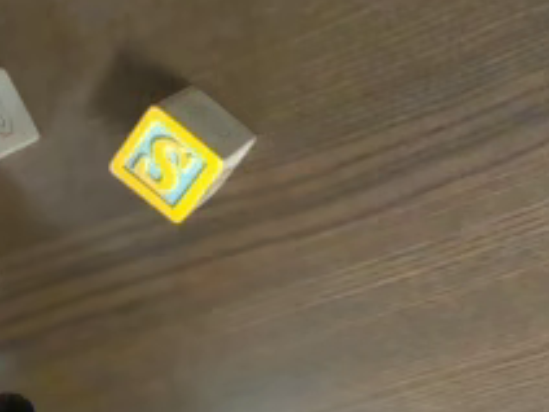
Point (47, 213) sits 355 millimetres from the camera.
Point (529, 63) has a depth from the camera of 270 millimetres.
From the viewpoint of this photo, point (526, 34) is 267 millimetres away.
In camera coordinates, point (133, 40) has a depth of 316 millimetres.
